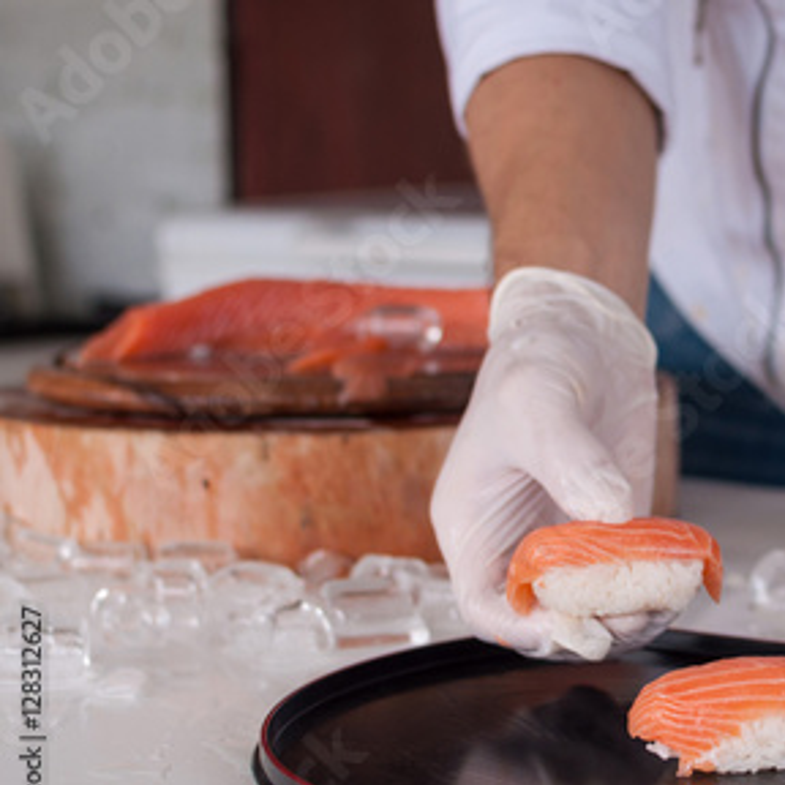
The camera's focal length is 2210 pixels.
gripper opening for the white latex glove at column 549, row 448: 8 centimetres
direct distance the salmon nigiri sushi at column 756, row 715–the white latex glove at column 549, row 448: 16 centimetres
